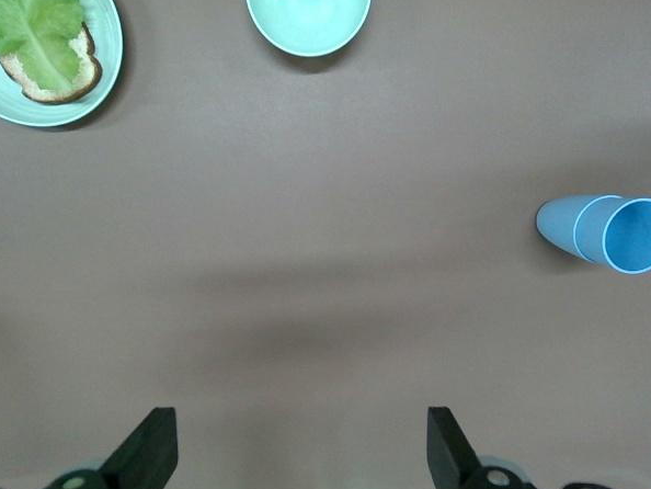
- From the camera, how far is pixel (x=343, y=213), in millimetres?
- Roughly 557mm.
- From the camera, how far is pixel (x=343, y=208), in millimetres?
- Roughly 556mm.
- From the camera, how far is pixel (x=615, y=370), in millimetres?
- Roughly 619mm.
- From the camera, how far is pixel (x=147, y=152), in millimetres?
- Roughly 531mm.
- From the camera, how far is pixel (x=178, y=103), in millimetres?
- Roughly 523mm.
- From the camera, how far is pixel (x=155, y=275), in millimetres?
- Roughly 558mm.
